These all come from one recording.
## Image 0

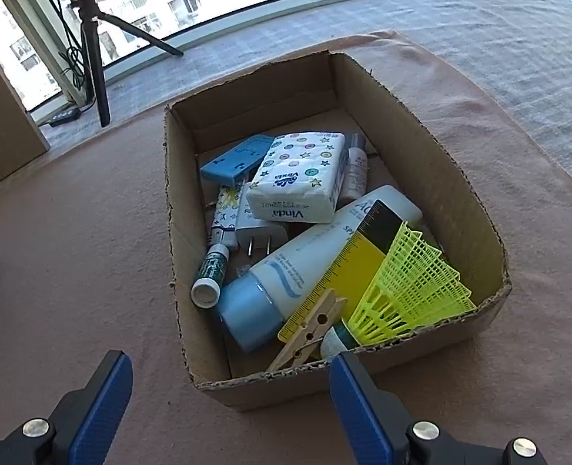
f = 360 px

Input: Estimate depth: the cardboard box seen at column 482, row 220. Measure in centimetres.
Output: I'd say 17.7 centimetres.
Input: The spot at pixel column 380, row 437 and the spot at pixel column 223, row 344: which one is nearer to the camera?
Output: That would be the spot at pixel column 380, row 437.
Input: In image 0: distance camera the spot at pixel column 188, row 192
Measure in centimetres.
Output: About 27.5 centimetres from the camera.
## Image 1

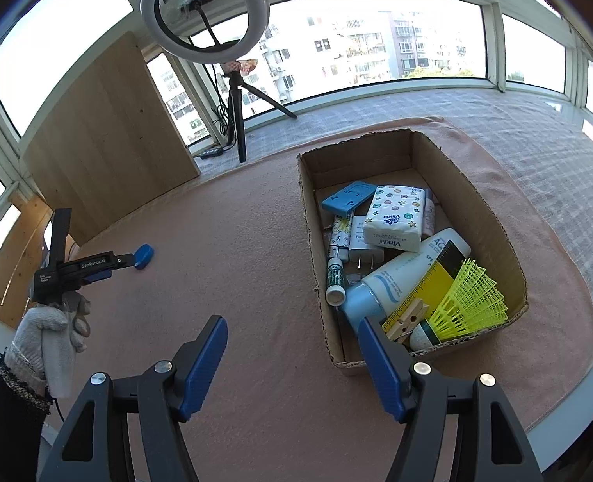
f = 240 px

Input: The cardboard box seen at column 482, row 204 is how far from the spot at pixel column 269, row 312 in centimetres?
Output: roughly 24.5 centimetres
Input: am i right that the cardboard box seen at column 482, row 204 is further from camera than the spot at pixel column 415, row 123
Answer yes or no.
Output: No
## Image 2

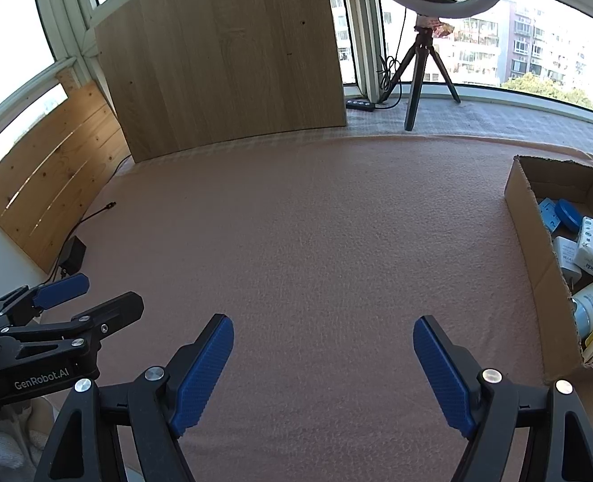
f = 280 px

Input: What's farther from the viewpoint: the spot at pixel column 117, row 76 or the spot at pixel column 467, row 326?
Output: That's the spot at pixel column 117, row 76.
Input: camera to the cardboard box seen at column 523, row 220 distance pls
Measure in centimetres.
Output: Roughly 23.0 centimetres from the viewpoint.
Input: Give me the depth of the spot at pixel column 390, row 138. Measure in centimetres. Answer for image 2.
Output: 41.5 centimetres.
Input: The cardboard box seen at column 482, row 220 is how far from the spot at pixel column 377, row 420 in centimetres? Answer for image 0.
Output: About 14.0 centimetres, straight-line.
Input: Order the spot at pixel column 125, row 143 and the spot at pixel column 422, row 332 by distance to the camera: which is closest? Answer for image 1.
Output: The spot at pixel column 422, row 332 sits closer.
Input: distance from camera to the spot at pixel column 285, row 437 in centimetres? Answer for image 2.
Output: It's 19.2 centimetres away.
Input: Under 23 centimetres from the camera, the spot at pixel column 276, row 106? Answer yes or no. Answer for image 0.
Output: No
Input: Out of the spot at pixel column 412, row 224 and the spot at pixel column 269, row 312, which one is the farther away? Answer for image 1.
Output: My answer is the spot at pixel column 269, row 312.
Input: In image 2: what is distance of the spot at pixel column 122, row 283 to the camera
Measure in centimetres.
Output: Roughly 35.8 centimetres from the viewpoint.
